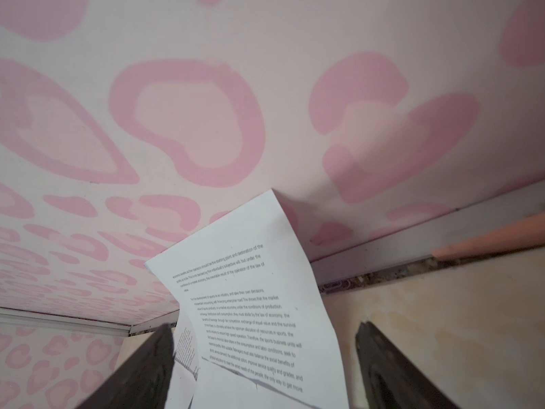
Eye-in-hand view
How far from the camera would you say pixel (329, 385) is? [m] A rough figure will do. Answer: 0.15 m.
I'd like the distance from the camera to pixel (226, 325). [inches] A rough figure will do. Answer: 9 in.
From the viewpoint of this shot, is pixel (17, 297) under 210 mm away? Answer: No.
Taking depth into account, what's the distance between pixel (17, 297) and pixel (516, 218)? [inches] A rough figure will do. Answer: 33 in.
